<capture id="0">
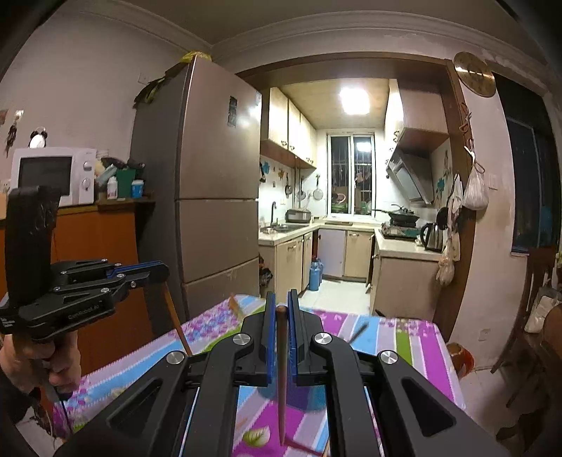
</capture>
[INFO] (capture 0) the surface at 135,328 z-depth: 0.8 m.
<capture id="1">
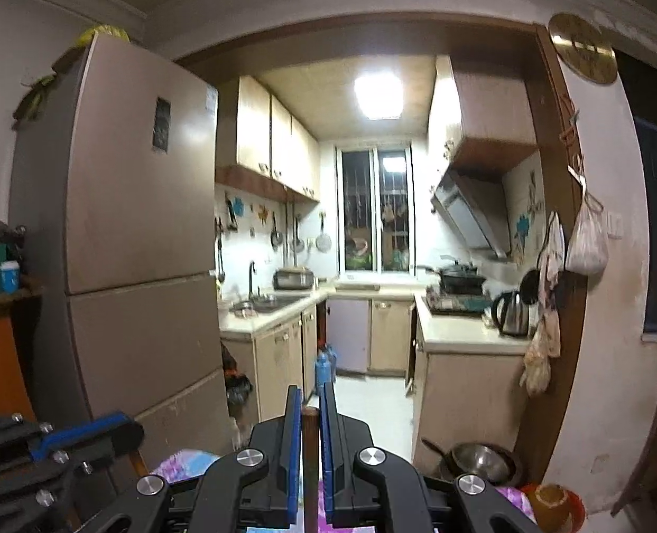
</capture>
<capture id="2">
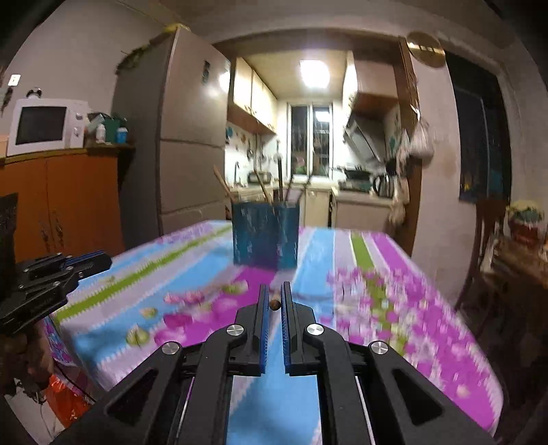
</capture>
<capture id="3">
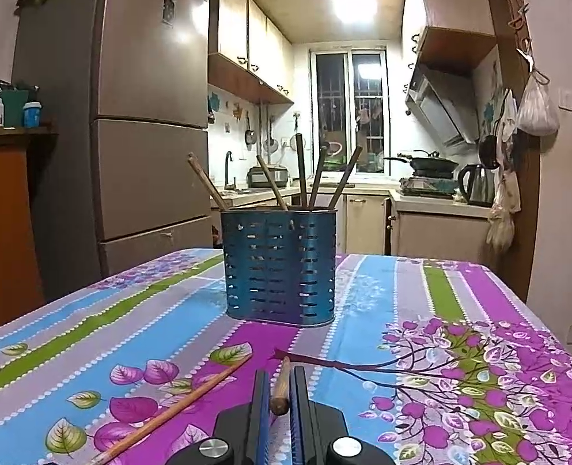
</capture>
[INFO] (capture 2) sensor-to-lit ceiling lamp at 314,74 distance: 2.1 m.
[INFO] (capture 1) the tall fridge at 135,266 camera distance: 0.7 m.
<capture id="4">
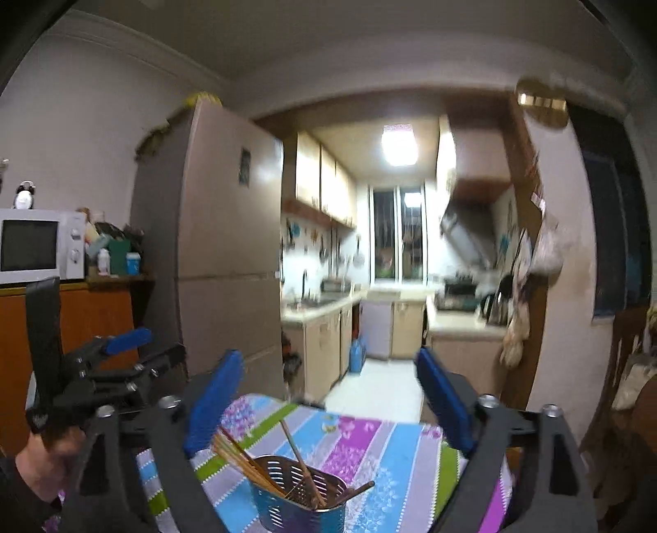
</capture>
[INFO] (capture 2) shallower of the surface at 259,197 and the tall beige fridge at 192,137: The tall beige fridge at 192,137.
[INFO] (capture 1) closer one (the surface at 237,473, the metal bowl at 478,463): The surface at 237,473.
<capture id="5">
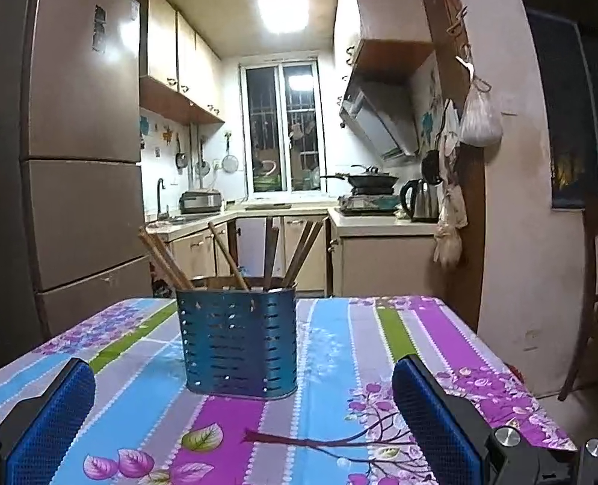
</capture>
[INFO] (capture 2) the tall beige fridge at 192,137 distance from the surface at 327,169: 2.8 m.
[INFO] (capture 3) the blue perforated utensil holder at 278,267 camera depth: 0.4 m.
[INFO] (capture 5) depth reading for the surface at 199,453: 0.3 m.
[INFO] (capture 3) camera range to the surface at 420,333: 0.4 m.
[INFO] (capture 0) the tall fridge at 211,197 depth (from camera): 0.9 m.
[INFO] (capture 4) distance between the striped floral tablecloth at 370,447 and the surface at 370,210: 3.2 m.
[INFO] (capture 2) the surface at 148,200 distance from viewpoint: 0.9 m.
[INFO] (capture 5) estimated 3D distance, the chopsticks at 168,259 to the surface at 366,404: 0.3 m.
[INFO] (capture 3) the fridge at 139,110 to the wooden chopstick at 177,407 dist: 1.0 m.
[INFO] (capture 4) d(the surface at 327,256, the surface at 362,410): 2.1 m.
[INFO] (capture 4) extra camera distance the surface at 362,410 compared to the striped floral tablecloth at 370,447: 1.3 m.
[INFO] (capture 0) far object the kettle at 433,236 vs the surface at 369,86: The surface at 369,86.
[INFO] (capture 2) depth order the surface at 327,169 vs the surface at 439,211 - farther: The surface at 327,169.
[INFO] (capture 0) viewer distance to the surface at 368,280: 2.7 m.
